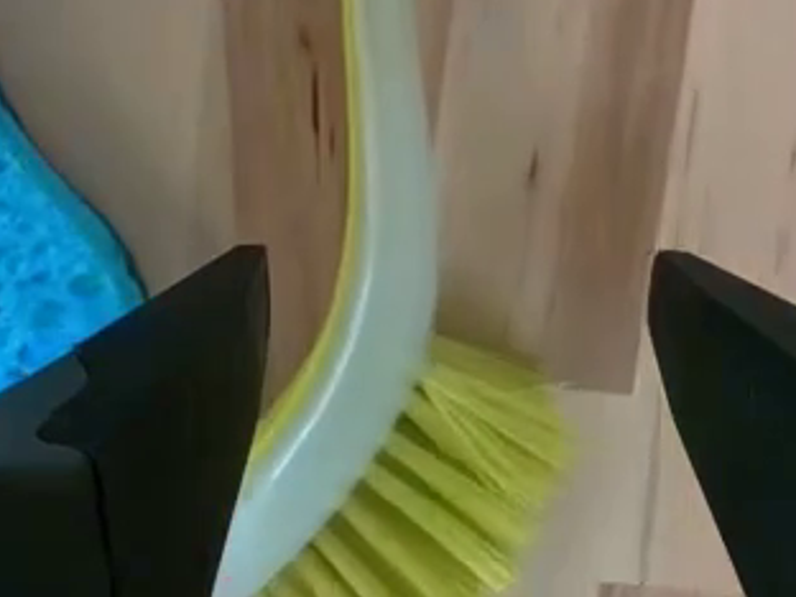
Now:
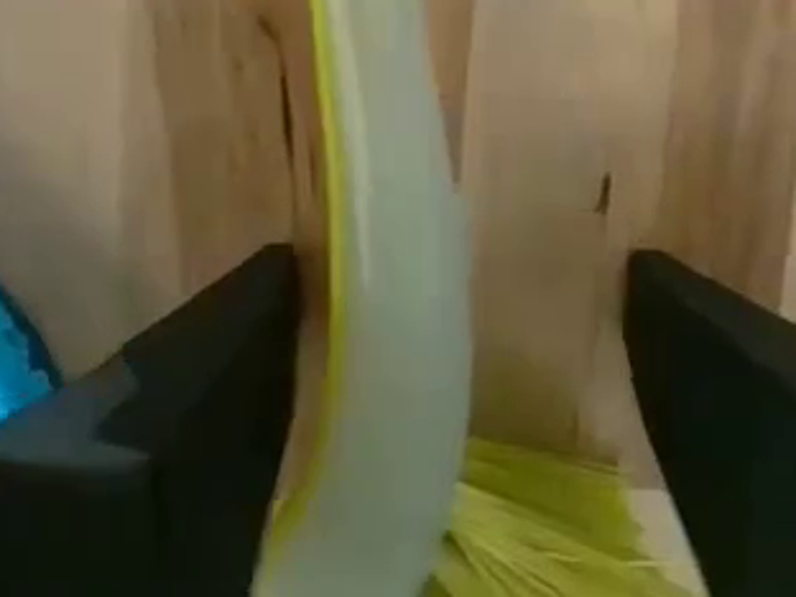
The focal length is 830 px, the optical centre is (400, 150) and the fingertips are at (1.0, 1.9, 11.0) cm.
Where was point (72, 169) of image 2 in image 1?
[161, 141]
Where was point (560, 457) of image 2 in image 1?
[495, 350]
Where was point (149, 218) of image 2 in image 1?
[211, 184]
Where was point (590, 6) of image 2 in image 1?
[528, 42]
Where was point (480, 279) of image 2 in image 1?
[444, 223]
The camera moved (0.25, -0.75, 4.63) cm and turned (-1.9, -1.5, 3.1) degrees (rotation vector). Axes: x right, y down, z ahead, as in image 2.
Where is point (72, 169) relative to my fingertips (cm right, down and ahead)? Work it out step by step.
Same point in image 1: (161, 141)
Lens distortion: small
Corrected for the turn = (161, 141) rotated by (1.9, 1.5, -3.1) degrees = (183, 126)
Disparity in x = 183 − 72 = 111 px
Pixels from centre = 183 − 400 = -217 px
Depth = (focal length × move right − pixels from centre × move ahead) / disparity = (830 × 0.25 − (-217) × 4.63) / 111 = (207.5 − (-1004.71)) / 111 = 1212.21 / 111 = 10.9 cm
Right of the camera = (x − centre x) × depth / focal length = (72 − 400) × 10.9 / 830 = -4.3 cm
Down from the camera = (y − centre y) × depth / focal length = (169 − 150) × 10.9 / 830 = 0.2 cm
Offset = (right, down, depth) − fingertips = (-4.3, 0.2, 10.9) − (1.0, 1.9, 11.0) = (-5.3, -1.7, -0.1) cm
If I closed now, would that point be between the fingertips? no
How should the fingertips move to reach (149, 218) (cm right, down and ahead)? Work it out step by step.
Same point in image 1: (211, 184)
Lens distortion: small
Corrected for the turn = (211, 184) rotated by (1.9, 1.5, -3.1) degrees = (235, 166)
Disparity in x = 235 − 149 = 86 px
Pixels from centre = 235 − 400 = -165 px
Depth = (focal length × move right − pixels from centre × move ahead) / disparity = (830 × 0.25 − (-165) × 4.63) / 86 = (207.5 − (-763.95)) / 86 = 971.45 / 86 = 11.3 cm
Right of the camera = (x − centre x) × depth / focal length = (149 − 400) × 11.3 / 830 = -3.4 cm
Down from the camera = (y − centre y) × depth / focal length = (218 − 150) × 11.3 / 830 = 0.9 cm
Offset = (right, down, depth) − fingertips = (-3.4, 0.9, 11.3) − (1.0, 1.9, 11.0) = (-4.4, -1.0, 0.3) cm
If I closed now, would that point be between the fingertips? maybe
